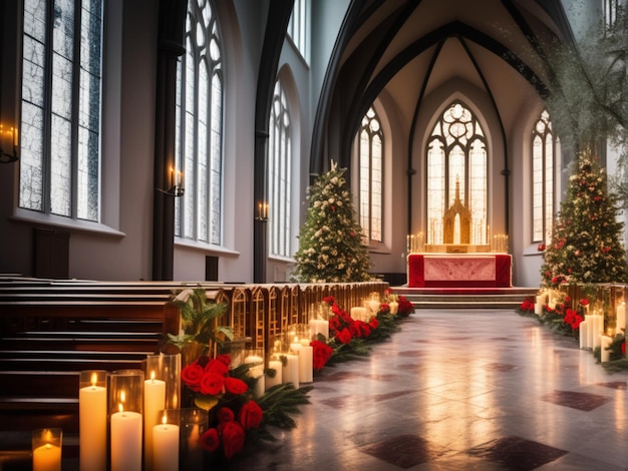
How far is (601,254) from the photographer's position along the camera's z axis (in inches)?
505

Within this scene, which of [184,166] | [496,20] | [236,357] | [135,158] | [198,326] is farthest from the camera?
[496,20]

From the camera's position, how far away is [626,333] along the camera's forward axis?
20.6 ft

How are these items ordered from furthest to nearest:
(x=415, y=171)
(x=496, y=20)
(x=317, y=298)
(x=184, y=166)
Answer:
1. (x=415, y=171)
2. (x=496, y=20)
3. (x=184, y=166)
4. (x=317, y=298)

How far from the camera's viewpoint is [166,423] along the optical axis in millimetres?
2639

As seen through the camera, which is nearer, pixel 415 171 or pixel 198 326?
pixel 198 326

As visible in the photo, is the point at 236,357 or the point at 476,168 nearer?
the point at 236,357

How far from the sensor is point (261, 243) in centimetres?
1381

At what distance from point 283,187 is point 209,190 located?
5.18m

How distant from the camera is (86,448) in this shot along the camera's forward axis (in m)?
2.59

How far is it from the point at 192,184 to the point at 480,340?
570 cm

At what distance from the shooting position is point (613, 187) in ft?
30.3

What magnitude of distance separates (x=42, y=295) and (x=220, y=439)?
5.07 ft

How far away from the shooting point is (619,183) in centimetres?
967

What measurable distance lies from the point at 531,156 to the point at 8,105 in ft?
67.9

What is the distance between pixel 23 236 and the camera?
6535 millimetres

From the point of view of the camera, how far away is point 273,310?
5738 mm

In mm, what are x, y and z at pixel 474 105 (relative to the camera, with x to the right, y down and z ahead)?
(6259, -5082, 24859)

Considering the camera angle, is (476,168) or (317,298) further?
(476,168)

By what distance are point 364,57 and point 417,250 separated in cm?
670

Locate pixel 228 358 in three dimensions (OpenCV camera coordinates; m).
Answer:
(-0.46, 0.66, 3.40)

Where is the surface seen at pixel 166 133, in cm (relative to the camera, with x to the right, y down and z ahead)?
(-217, -150, 934)

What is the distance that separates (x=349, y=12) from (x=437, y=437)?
15.2m
